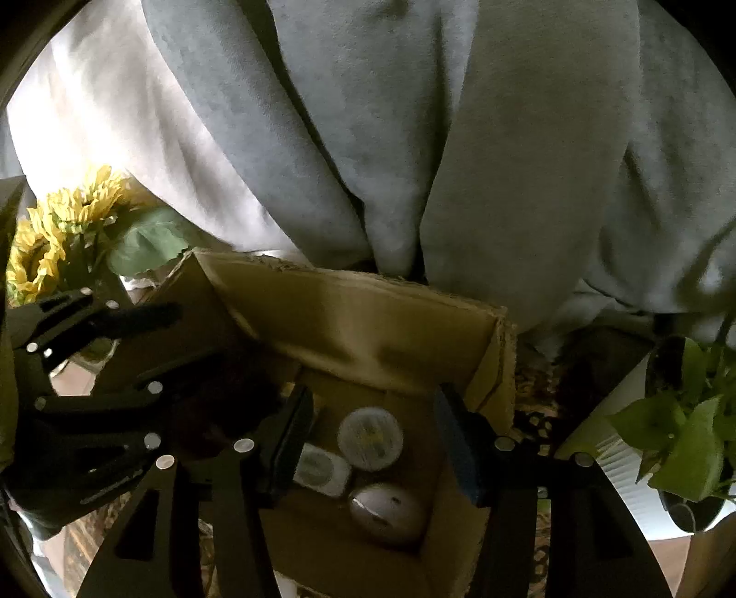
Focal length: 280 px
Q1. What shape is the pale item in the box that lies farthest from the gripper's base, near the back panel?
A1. Round, like a disc

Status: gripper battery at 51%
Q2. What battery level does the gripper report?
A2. The gripper's battery is at 51%.

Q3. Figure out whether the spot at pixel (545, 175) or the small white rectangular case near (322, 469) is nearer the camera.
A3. spot at pixel (545, 175)

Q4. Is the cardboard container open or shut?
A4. The cardboard container is open at the top.

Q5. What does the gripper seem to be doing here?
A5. Reaching into a box of small items

